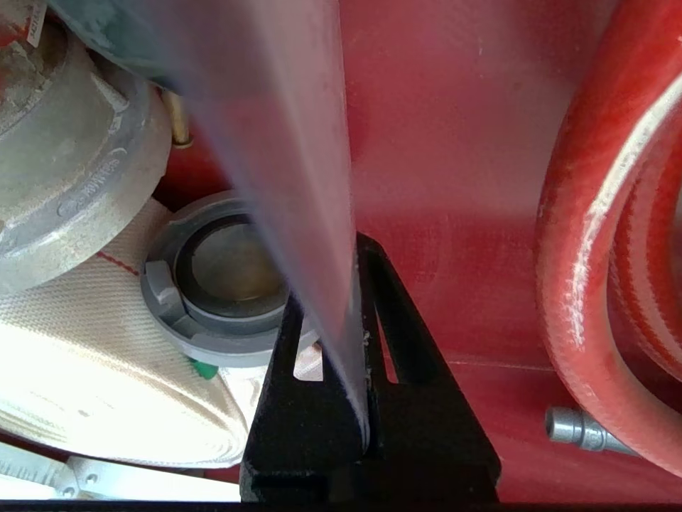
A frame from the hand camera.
- Is the spot at column 476, row 119 farther from the camera than the spot at column 626, row 412, or is it the other way around?
= spot at column 476, row 119
- Check which of the spot at column 635, row 113 and the spot at column 153, row 217 is farther from the camera.
= spot at column 153, row 217
- Which one is more distant from the lens: the spot at column 651, row 107 or the spot at column 437, row 314?
= spot at column 437, row 314
- Camera-to-spot at column 528, row 171 range, in m?
= 0.251
- how far away is the spot at column 153, row 217 from the spot at column 528, row 171
In m, please.
= 0.205
